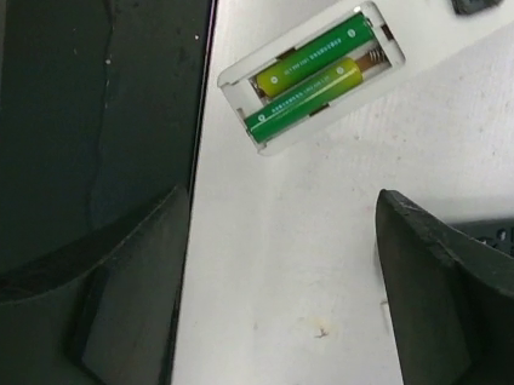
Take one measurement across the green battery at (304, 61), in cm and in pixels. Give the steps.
True size: about 4.3 cm
Edges: (260, 88), (369, 23)
Size in pixels = sqrt((369 - 260)^2 + (88 - 23)^2) = 127 px
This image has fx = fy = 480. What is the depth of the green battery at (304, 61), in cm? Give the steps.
Depth = focal length * true size / size in pixels = 480 * 4.3 / 127 = 16.3 cm
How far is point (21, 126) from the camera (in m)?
0.32
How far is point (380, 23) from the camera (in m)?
0.16
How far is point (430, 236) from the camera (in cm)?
10.2
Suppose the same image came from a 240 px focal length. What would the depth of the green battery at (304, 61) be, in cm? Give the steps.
Depth = focal length * true size / size in pixels = 240 * 4.3 / 127 = 8.1 cm
